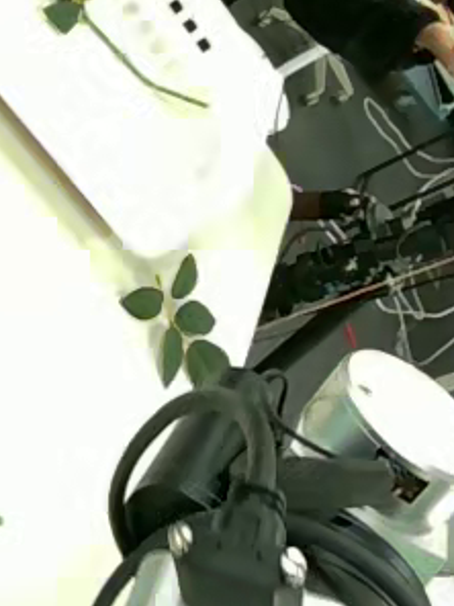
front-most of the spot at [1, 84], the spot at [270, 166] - the spot at [1, 84]
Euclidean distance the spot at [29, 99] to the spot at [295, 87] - 288.9 cm
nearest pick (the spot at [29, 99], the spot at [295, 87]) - the spot at [29, 99]
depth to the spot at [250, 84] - 83.4 cm
